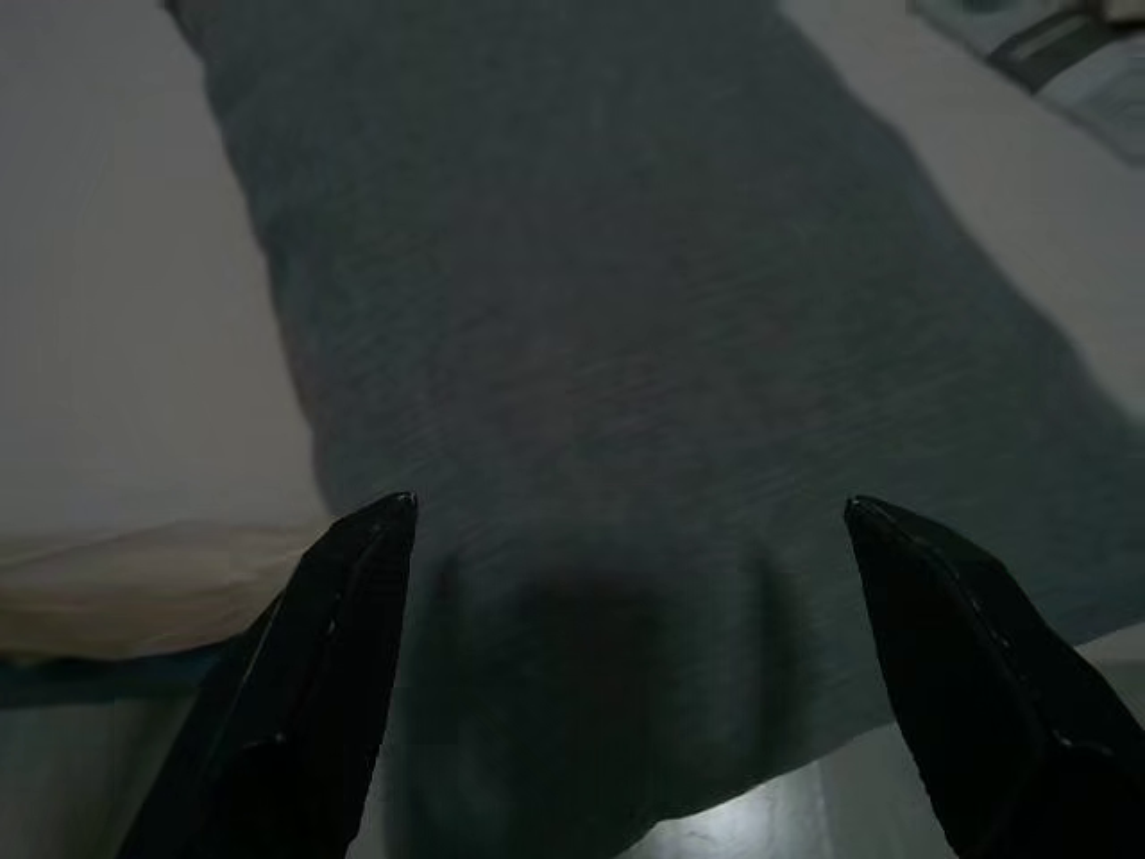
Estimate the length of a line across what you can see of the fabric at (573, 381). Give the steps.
Actual span: about 20.8 cm
Endpoints: (314, 449), (997, 272)
Span in pixels = sqrt((997 - 314)^2 + (449 - 272)^2) = 706 px
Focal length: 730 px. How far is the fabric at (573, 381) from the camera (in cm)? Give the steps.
Depth = focal length * actual span / span in pixels = 730 * 20.8 / 706 = 21.5 cm
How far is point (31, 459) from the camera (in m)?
0.342
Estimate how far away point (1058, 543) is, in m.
0.185
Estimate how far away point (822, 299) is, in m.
0.205
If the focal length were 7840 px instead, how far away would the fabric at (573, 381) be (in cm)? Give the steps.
Depth = focal length * actual span / span in pixels = 7840 * 20.8 / 706 = 231.0 cm
